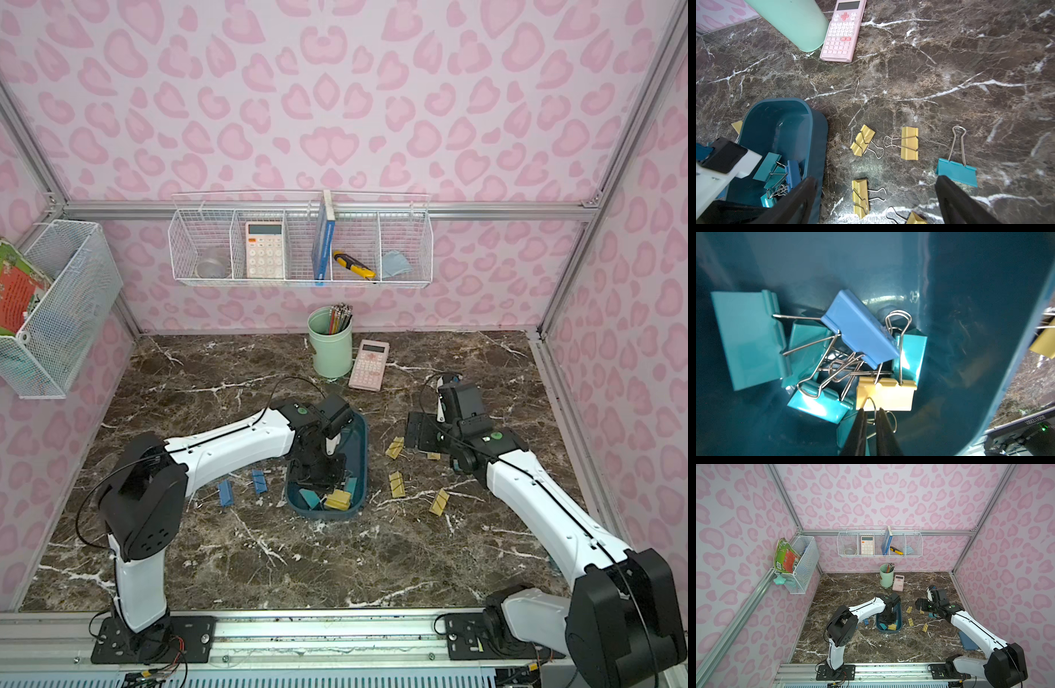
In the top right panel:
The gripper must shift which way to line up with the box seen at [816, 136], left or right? The box seen at [816, 136]? left.
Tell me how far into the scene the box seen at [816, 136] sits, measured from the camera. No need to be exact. Estimated at 21 centimeters.
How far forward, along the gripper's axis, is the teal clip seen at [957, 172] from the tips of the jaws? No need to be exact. Estimated 7 centimeters.
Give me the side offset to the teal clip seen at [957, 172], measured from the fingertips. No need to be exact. My estimate is 12 centimeters to the right.
